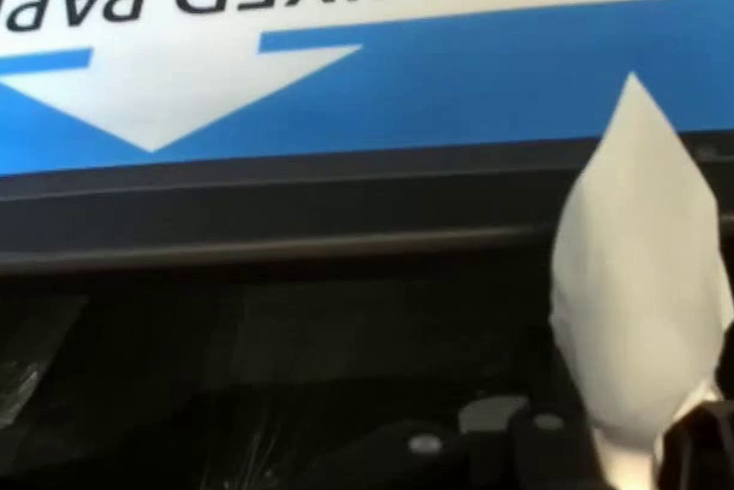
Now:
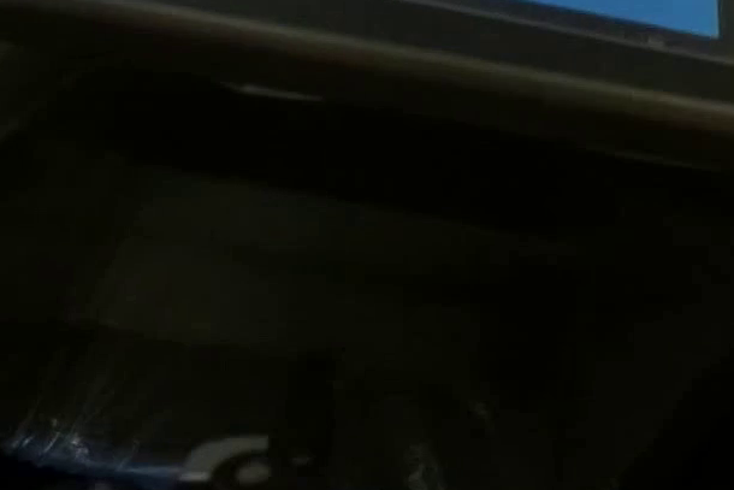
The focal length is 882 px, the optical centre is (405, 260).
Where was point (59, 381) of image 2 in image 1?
[219, 446]
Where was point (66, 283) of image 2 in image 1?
[201, 360]
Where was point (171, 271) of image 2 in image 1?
[292, 319]
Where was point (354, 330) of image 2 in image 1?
[479, 337]
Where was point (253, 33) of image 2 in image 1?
[294, 256]
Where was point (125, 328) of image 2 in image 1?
[265, 382]
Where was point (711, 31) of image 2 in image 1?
out of view
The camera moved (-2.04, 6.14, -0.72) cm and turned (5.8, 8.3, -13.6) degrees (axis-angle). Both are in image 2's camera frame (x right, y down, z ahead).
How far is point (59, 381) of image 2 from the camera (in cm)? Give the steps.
Match in image 1: (219, 446)
Lens distortion: small
With the camera's turn undone = (219, 446) rotated by (-5.8, -8.3, 13.6) degrees = (22, 483)
Shift in y = 483 − 381 = 102 px
Pixels from centre = 483 − 260 = 223 px
Depth = (focal length × move down − pixels from centre × move ahead) / shift = (882 × 6.14 − 223 × (-0.72)) / 102 = (5415.48 − (-160.56)) / 102 = 5576.04 / 102 = 54.7 cm
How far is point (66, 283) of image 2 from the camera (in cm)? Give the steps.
Match in image 1: (201, 360)
Lens distortion: small
With the camera's turn undone = (201, 360) rotated by (-5.8, -8.3, 13.6) degrees = (27, 388)
Shift in y = 388 − 283 = 105 px
Pixels from centre = 388 − 260 = 128 px
Depth = (focal length × move down − pixels from centre × move ahead) / shift = (882 × 6.14 − 128 × (-0.72)) / 105 = (5415.48 − (-92.16)) / 105 = 5507.64 / 105 = 52.5 cm
